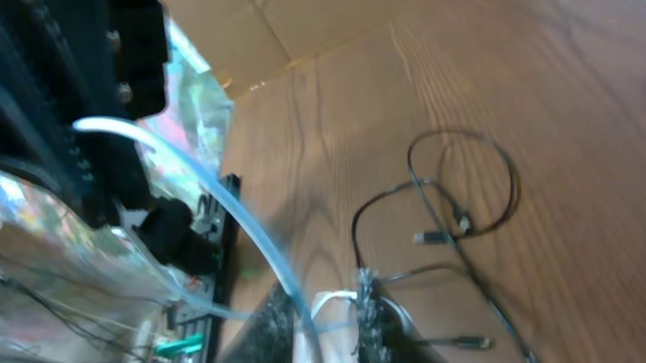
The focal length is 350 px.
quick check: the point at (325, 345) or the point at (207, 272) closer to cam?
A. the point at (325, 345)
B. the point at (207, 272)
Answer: A.
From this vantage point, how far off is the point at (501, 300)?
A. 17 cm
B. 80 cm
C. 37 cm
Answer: C.
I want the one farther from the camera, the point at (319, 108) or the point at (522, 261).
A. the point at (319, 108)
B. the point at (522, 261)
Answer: A.
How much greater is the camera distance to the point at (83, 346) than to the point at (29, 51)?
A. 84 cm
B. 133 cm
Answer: B.
